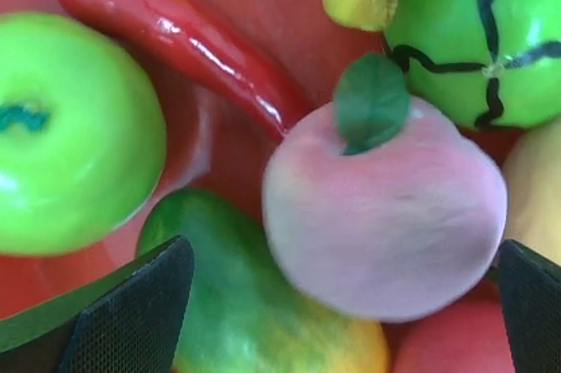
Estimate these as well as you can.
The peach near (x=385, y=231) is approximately 7.1 cm in width.
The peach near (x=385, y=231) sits 14.6 cm from the camera.
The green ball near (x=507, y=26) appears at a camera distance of 14.4 cm.
